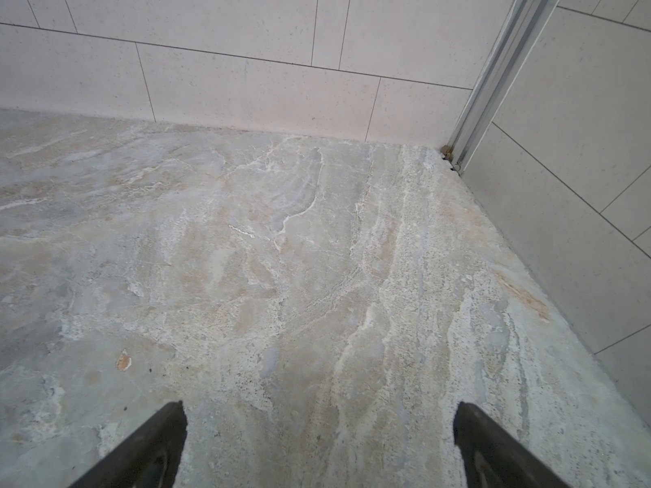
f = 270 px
distance from camera to the surface at (58, 242)	8 inches
distance from camera to the surface at (73, 280)	7 inches
distance from camera to the surface at (143, 252)	8 inches
distance from camera to the surface at (376, 52)	15 inches
distance from camera to the surface at (145, 469)	3 inches
distance from camera to the surface at (486, 334)	8 inches
the surface at (73, 280) to the surface at (143, 252) straight line	2 inches
the surface at (269, 49) camera depth	14 inches
